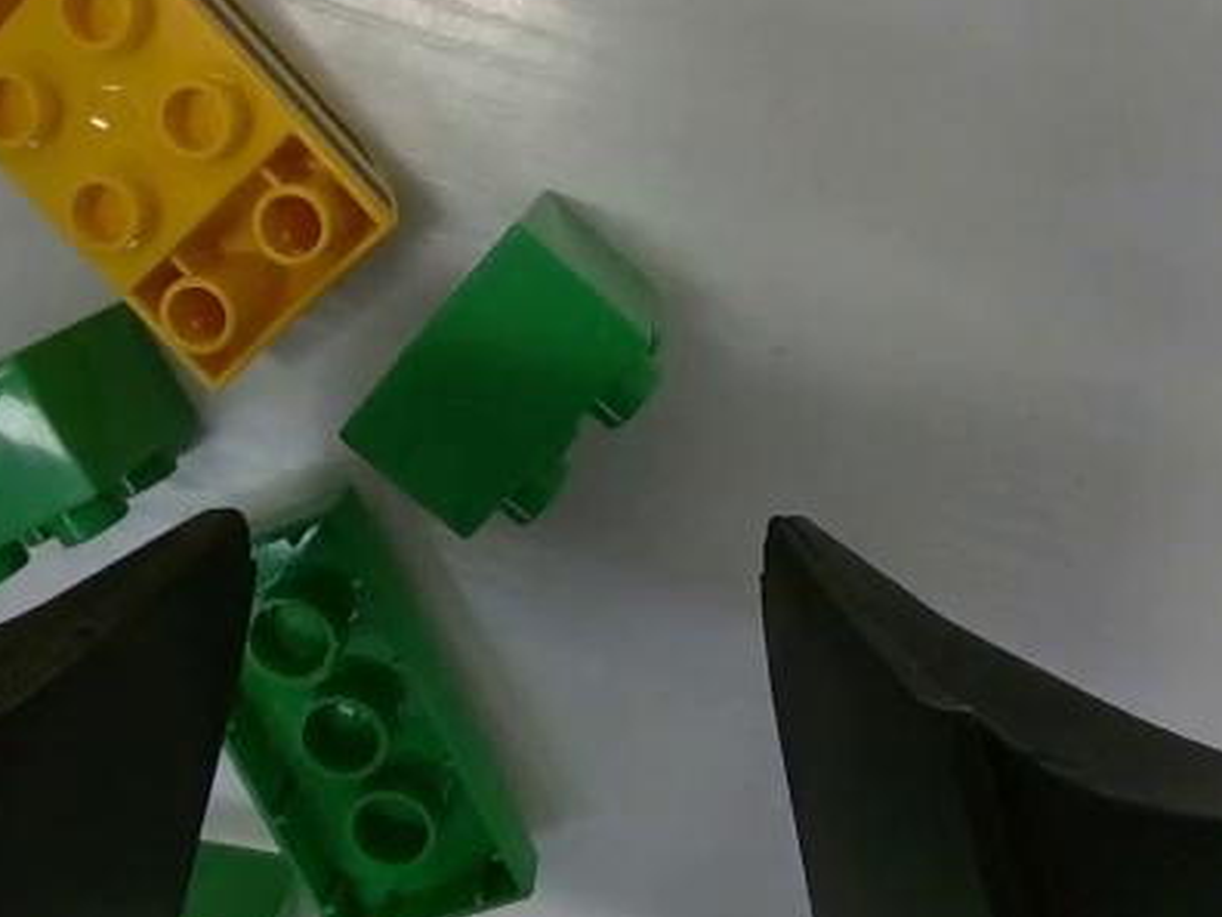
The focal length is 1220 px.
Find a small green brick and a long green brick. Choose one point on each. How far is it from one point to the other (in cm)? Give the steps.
Small green brick: pixel (498, 365), depth ≈ 13.1 cm
Long green brick: pixel (371, 736), depth ≈ 17.1 cm
Gap across the image ≈ 5.5 cm
Depth gap = 17.1 − 13.1 = 4.0 cm
Total distance = √(gap across the image² + depth gap²) = √(5.5² + 4.0²) = 6.8 cm
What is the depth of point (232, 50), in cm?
13.6
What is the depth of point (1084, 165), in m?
0.148
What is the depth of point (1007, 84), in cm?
14.6
